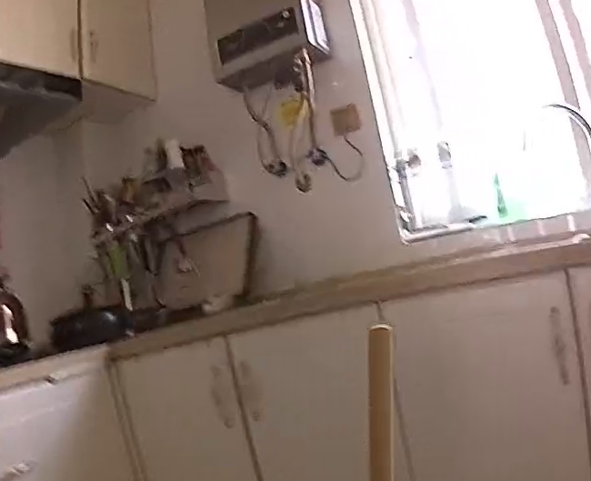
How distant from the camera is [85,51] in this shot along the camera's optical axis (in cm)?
173.1

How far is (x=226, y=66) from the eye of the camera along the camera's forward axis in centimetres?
170.8

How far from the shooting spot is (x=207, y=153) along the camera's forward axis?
6.235ft

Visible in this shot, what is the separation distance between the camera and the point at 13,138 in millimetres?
1638

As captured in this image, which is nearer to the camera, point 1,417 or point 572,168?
point 1,417

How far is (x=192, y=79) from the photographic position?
195.3 cm

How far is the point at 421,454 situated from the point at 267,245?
0.927 metres

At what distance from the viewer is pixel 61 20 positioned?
166.0 centimetres

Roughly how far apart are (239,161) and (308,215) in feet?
1.034

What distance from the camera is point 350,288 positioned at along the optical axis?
43.44 inches

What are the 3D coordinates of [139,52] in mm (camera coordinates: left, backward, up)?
(595, -1990, 735)

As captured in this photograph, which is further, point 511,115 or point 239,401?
point 511,115

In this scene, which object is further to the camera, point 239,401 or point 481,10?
point 481,10

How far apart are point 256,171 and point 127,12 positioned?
871 mm

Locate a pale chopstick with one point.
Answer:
(379, 409)

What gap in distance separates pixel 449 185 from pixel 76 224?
131.5 centimetres

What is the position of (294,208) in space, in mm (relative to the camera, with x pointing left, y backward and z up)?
(6, -1759, 100)

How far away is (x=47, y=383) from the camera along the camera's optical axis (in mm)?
1194
